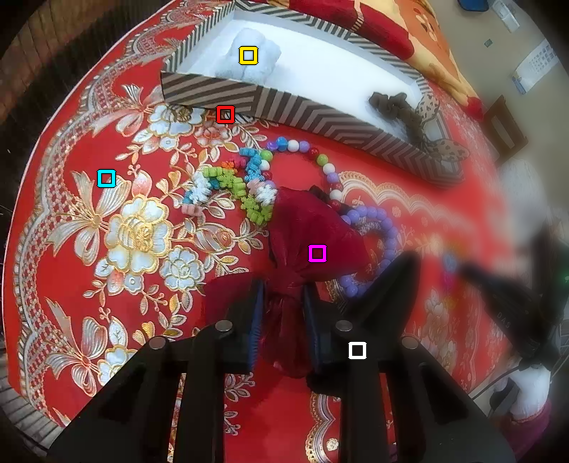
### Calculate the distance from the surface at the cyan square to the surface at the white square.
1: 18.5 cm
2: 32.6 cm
1

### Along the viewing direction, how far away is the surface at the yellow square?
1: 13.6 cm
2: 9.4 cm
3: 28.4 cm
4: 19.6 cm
1

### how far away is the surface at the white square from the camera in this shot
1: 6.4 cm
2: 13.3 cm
1

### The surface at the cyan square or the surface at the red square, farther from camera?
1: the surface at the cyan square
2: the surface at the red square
2

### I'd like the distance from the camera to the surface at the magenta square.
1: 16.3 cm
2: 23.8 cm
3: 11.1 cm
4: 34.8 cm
3

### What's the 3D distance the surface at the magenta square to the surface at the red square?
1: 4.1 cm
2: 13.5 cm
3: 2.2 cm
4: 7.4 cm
2

